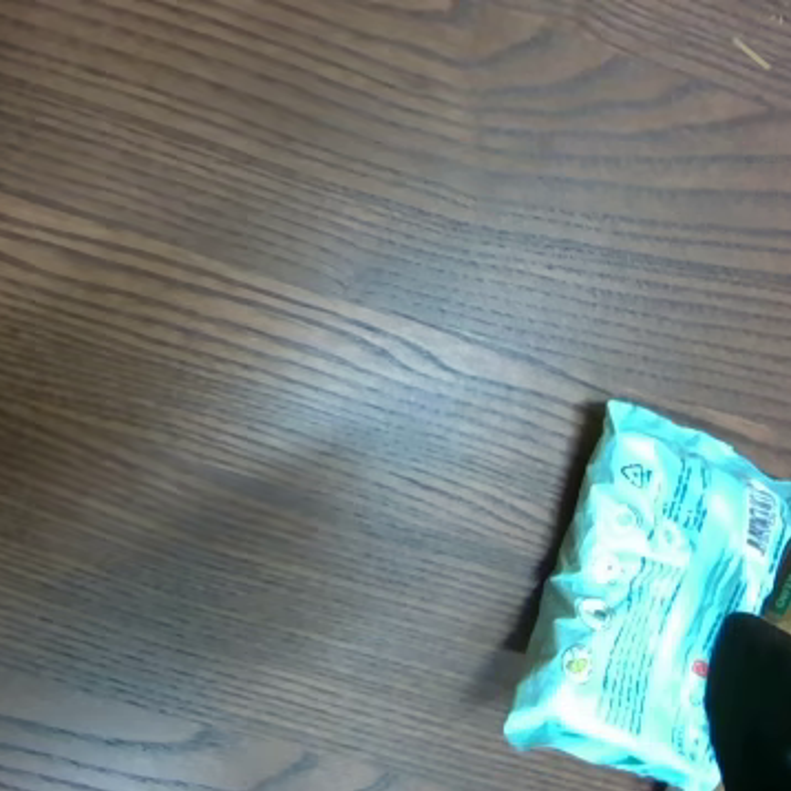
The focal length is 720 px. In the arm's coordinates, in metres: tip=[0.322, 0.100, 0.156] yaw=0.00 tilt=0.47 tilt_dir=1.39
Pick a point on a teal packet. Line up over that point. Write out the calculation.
Teal packet: pixel (683, 529)
Where the gripper would land: (275, 496)
Error right in the image ~ 0.141 m
Error up in the image ~ -0.008 m
Image right, in the arm's axes = (cos(yaw), sin(yaw)) = (cos(0.00), sin(0.00)) = (1.000, 0.000)
Image up, in the arm's axes = (-sin(yaw), cos(yaw)) = (0.000, 1.000)
Move = error right * image right + error up * image up = 0.141 * (1.000, 0.000) + (-0.008) * (0.000, 1.000) = (0.141, -0.008) m
Goal = tip + move = (0.322, 0.100) + (0.141, -0.008) = (0.463, 0.092) m
Length of the move = sqrt(0.141**2 + (-0.008)**2) = 0.141 m
Lined up before the move (within 0.02 m)? 0.141 >= 0.02, so no
